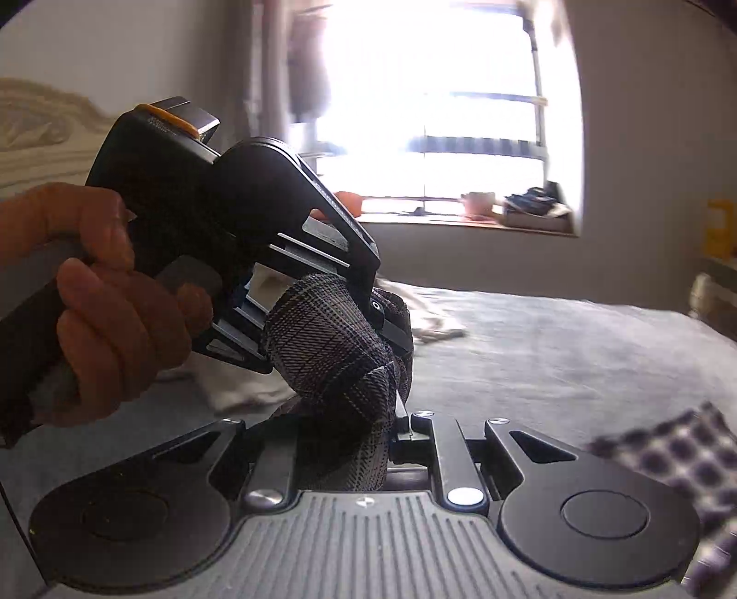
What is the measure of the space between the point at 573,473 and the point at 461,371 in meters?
0.46

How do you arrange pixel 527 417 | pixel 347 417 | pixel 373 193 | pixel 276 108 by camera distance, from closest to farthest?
1. pixel 347 417
2. pixel 527 417
3. pixel 276 108
4. pixel 373 193

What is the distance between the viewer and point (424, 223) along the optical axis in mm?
1553

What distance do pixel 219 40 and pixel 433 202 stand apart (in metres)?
1.69

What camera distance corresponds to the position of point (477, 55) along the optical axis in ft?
5.60

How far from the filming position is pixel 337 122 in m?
2.17

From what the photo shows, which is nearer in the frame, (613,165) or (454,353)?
(454,353)

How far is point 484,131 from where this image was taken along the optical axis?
1907 millimetres

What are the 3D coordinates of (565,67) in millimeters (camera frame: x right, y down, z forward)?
(984, -1234, 1156)

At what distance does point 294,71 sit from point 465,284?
1555mm

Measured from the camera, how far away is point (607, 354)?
52.2 centimetres

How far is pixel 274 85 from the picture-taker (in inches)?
55.07

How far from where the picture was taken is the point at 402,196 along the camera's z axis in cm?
221.7

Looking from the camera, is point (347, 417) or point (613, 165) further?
point (613, 165)

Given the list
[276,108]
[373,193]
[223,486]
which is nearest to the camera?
[223,486]

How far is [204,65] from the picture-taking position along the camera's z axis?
124.1 cm

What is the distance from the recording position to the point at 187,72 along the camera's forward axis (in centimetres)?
115.6

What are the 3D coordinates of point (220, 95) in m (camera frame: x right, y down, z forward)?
(-0.769, -1.153, 1.405)

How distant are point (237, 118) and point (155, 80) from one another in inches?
19.51

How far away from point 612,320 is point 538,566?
2.797 feet

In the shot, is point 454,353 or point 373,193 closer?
point 454,353

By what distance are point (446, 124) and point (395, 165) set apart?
45.4cm

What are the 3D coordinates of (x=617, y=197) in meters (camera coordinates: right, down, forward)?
(1.110, -0.524, 1.158)
